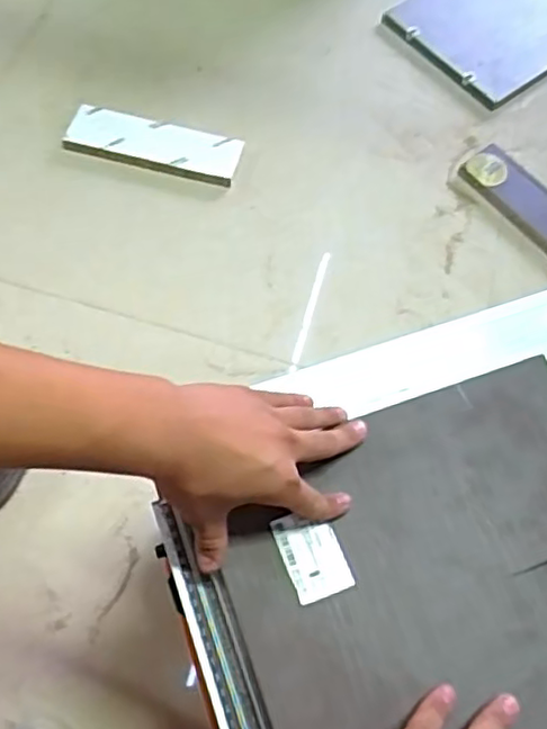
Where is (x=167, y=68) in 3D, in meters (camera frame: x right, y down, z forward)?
(-0.169, -0.471, 1.117)

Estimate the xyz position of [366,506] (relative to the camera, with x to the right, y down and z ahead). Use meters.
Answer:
(0.067, 0.102, 0.524)

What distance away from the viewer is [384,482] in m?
0.533

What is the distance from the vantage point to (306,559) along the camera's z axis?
50.7 centimetres

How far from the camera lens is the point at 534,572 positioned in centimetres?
51.3

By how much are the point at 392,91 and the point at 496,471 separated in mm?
796

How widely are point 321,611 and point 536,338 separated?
296mm

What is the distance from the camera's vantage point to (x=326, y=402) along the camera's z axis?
1.846ft

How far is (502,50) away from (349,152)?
35.3 cm

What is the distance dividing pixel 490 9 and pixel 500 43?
0.235 ft

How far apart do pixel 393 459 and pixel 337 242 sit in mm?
498

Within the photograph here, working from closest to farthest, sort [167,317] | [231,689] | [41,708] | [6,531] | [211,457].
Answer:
[211,457] → [231,689] → [41,708] → [6,531] → [167,317]

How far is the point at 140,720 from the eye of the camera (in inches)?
29.44

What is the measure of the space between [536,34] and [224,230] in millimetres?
660

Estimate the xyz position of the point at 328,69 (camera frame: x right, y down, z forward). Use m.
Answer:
(0.089, -0.483, 1.152)

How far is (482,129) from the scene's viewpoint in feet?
3.670

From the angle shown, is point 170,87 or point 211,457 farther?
point 170,87

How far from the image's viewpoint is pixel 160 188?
102.6cm

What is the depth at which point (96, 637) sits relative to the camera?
77.4 centimetres

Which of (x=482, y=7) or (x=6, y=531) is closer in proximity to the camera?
(x=6, y=531)

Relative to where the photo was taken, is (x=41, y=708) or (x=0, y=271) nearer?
(x=41, y=708)

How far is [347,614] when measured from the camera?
1.617ft

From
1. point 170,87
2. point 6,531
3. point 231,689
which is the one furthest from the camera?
point 170,87
